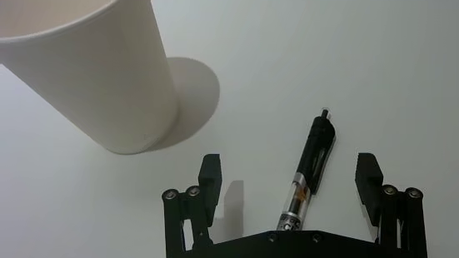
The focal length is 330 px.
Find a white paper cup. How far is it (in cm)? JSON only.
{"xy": [84, 44], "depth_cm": 14.6}
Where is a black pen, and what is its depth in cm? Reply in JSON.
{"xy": [311, 170], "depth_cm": 19.6}
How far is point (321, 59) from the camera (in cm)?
27.1
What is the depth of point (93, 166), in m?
0.220
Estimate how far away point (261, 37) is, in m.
0.295
